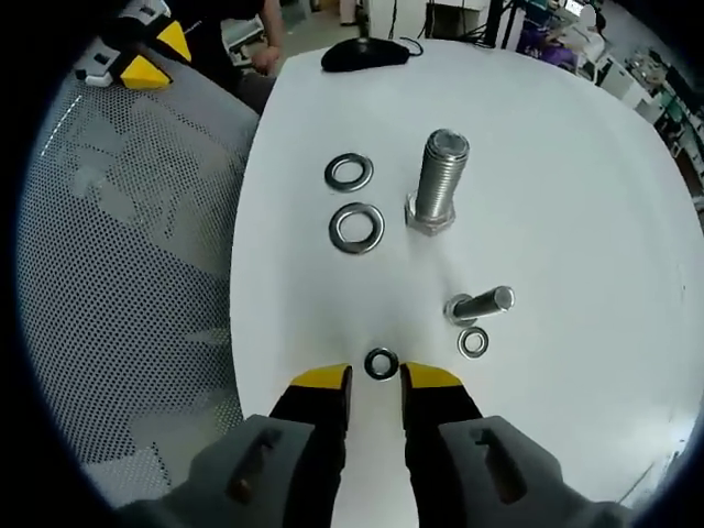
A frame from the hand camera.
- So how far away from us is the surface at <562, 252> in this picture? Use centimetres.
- 13 centimetres from the camera.
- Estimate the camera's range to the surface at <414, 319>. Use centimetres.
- It's 13 centimetres away.
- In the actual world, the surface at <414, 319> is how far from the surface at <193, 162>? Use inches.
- I get 9 inches.
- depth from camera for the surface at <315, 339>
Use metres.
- The camera is 0.13 metres from the surface at <315, 339>.
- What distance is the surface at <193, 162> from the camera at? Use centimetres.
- About 15 centimetres.
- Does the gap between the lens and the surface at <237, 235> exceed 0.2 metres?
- no
